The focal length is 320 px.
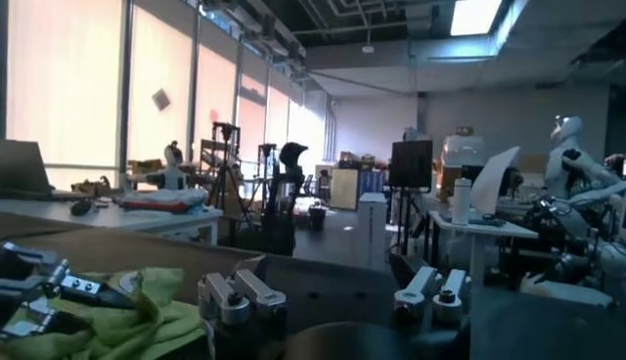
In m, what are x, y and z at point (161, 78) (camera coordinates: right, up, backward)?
(-2.256, 1.575, -4.722)

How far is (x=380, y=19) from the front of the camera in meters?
5.832

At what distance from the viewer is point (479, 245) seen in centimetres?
139.5

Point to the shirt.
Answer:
(128, 323)

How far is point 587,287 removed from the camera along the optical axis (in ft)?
8.090

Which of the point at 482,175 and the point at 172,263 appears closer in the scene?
the point at 172,263

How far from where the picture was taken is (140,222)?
106.7cm

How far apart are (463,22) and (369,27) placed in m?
1.655

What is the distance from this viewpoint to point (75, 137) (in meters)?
3.682

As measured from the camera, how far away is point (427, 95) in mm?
7736

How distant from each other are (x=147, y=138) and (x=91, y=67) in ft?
3.594

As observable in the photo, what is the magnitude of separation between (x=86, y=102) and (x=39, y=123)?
57.1 cm

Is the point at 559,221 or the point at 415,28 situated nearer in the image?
the point at 559,221

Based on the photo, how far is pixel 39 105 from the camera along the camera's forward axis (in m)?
3.326

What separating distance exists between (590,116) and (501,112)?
1718 millimetres

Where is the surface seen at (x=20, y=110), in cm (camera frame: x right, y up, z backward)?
(-292.4, 74.9, -316.7)

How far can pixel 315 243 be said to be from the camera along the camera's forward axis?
4336 millimetres
